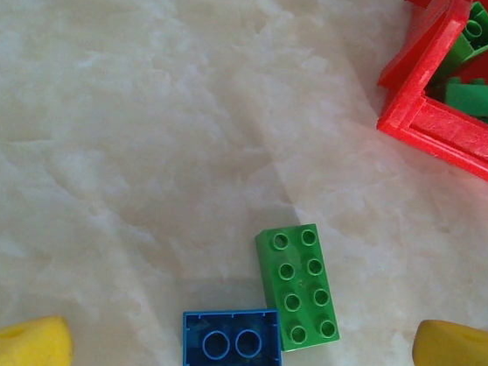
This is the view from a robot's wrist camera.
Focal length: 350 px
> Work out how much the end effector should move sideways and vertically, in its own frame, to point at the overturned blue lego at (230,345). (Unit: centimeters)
To center the overturned blue lego at (230,345) on the tool axis, the gripper moves 0.6 centimeters to the left and 6.1 centimeters down.
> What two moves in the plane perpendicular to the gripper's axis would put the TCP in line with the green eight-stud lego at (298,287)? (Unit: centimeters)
Go 2.9 centimeters to the right and 4.4 centimeters down.
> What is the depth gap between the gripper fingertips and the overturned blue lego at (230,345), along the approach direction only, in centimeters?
5.3 centimeters forward.
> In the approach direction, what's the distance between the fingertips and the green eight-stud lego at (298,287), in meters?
0.076 meters ahead.
